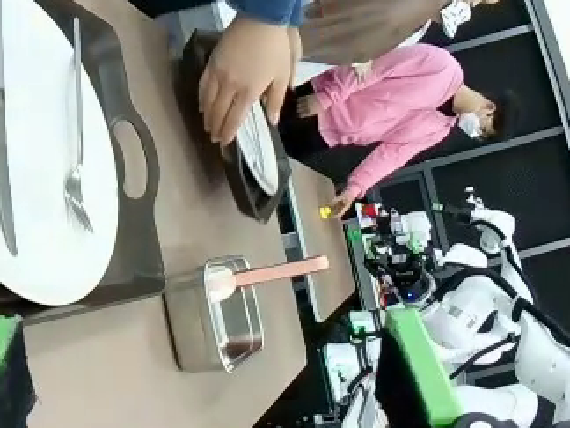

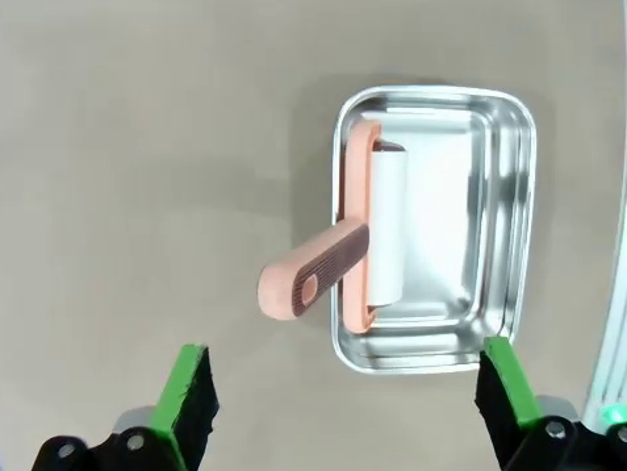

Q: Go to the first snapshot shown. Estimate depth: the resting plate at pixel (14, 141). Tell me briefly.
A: Around 44.4 cm.
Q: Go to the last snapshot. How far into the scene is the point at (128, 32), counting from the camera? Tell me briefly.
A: The depth is 30.6 cm.
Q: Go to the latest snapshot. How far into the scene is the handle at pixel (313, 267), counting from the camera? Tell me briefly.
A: About 19.4 cm.
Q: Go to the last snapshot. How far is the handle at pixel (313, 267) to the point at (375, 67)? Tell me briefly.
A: Somewhere around 18.2 cm.
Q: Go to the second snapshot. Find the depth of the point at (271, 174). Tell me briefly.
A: Around 33.1 cm.
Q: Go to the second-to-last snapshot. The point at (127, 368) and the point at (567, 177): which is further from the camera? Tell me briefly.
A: The point at (567, 177) lies farther out.
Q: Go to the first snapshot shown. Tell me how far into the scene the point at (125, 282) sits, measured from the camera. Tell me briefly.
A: Maybe 58.6 cm.
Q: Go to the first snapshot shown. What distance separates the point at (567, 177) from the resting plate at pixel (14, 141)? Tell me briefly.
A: Just about 453.7 cm.
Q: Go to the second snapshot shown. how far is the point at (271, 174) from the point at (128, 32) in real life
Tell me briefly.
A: 14.9 cm or so.
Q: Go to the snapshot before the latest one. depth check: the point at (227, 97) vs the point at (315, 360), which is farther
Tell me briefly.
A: The point at (315, 360) is further away.
